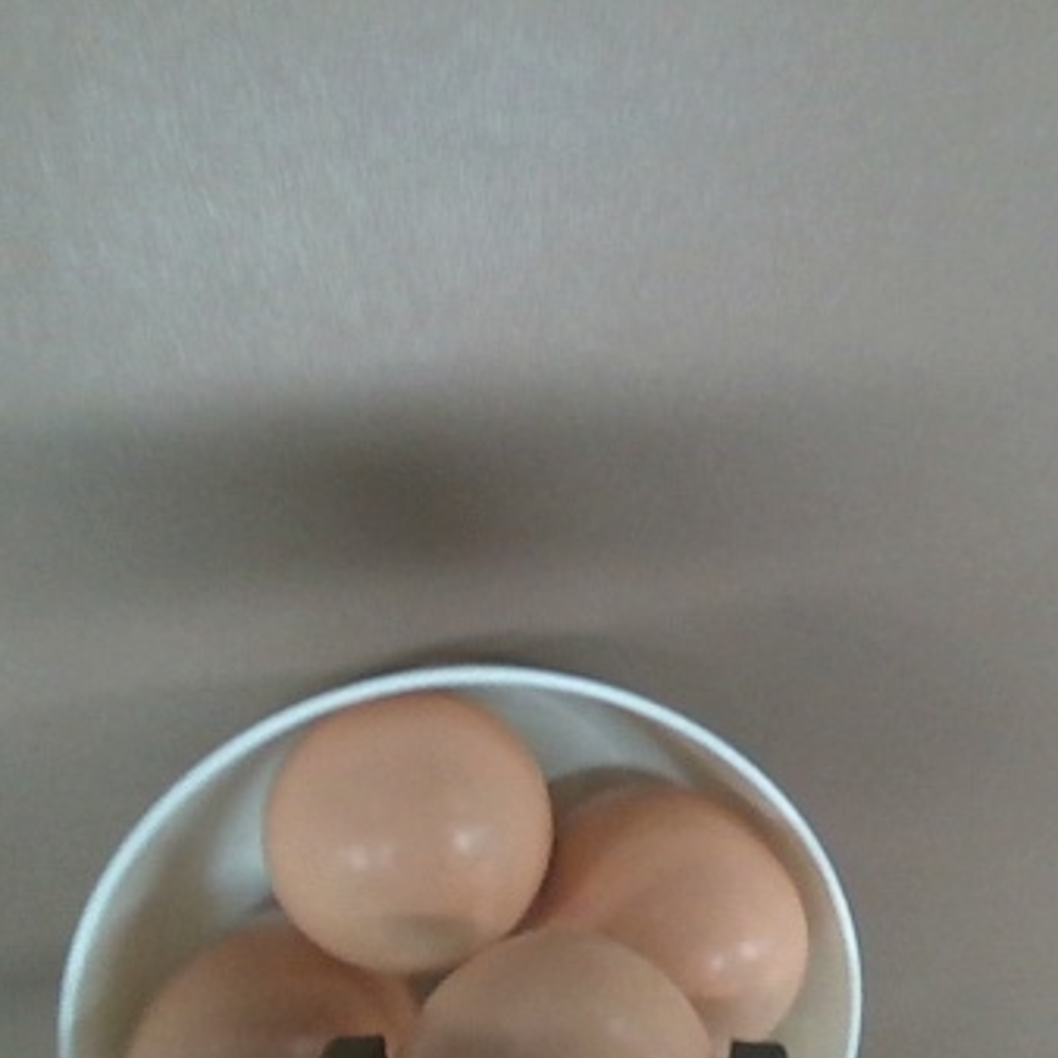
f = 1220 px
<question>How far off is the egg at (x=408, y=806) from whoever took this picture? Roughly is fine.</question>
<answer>I'd estimate 0.16 m.</answer>
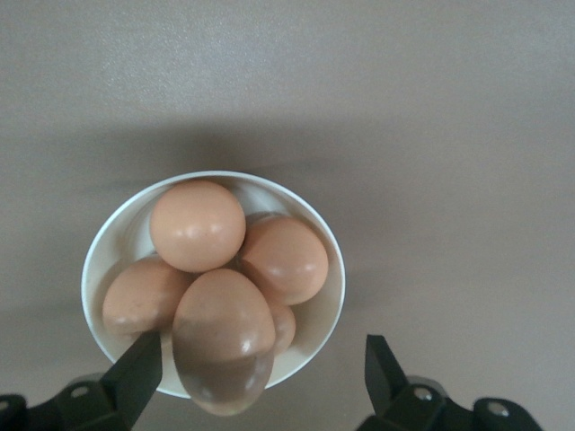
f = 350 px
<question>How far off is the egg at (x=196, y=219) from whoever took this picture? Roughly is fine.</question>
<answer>I'd estimate 0.14 m.</answer>
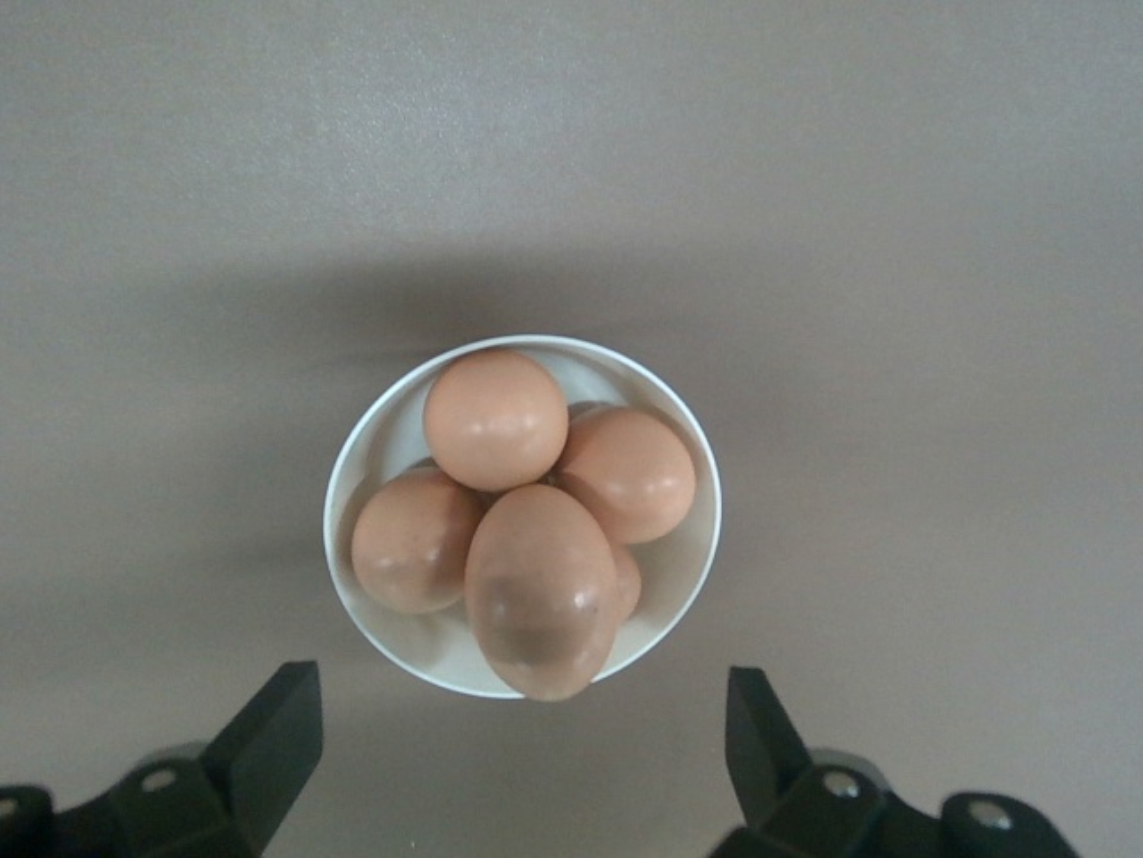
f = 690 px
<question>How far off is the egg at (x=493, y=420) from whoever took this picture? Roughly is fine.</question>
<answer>I'd estimate 0.19 m.</answer>
